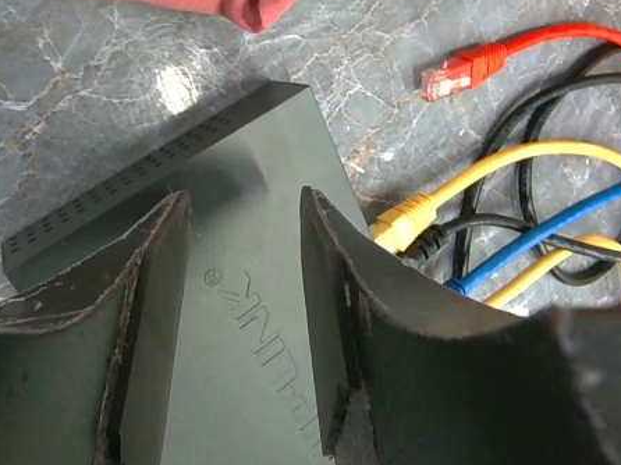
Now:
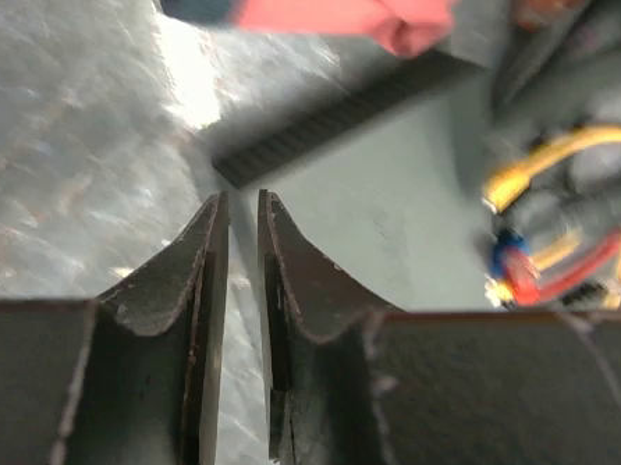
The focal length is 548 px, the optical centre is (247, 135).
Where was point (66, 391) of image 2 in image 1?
on the gripper
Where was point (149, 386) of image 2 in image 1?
on the gripper
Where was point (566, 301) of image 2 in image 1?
hidden
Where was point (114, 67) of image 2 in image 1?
out of view
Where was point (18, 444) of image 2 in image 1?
on the gripper
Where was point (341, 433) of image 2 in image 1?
on the gripper
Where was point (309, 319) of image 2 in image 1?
on the gripper
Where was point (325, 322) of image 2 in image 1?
on the gripper
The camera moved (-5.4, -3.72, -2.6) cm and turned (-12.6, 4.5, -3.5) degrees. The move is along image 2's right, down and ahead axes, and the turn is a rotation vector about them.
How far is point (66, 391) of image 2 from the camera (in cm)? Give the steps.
In image 1: it moves with the camera, so can't triangulate
Estimated depth ≈ 3.4 cm
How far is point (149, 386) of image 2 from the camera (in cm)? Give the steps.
In image 1: it moves with the camera, so can't triangulate
Estimated depth ≈ 5.0 cm
